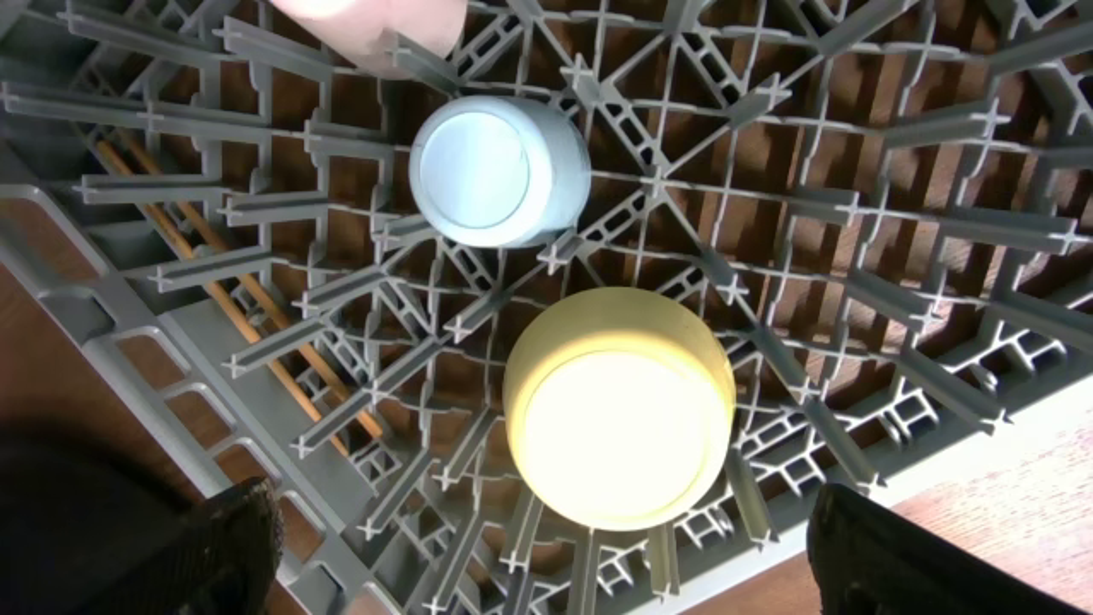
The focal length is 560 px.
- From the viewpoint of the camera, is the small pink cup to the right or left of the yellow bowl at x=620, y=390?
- left
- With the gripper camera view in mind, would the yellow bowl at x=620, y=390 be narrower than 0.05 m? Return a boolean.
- false
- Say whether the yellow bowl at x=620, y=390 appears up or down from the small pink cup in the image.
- down
